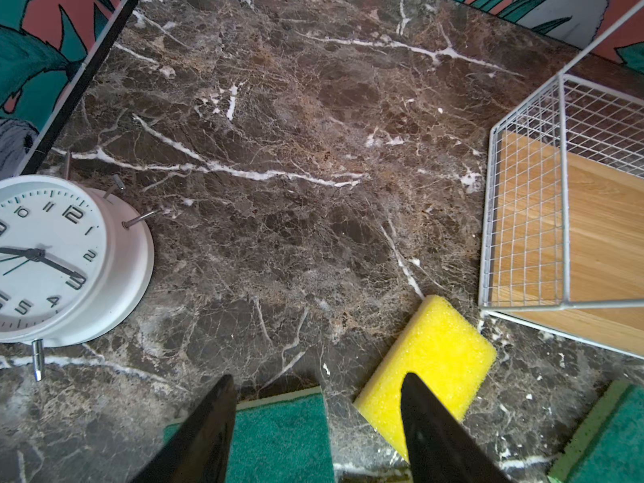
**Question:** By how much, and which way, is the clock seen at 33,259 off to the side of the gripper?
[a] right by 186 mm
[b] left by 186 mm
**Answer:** [b]

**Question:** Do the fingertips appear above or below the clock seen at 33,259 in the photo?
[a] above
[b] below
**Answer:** [b]

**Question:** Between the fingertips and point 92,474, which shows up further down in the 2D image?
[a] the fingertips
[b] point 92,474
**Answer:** [b]

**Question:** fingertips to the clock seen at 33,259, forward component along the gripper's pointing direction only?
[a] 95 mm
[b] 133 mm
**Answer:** [a]

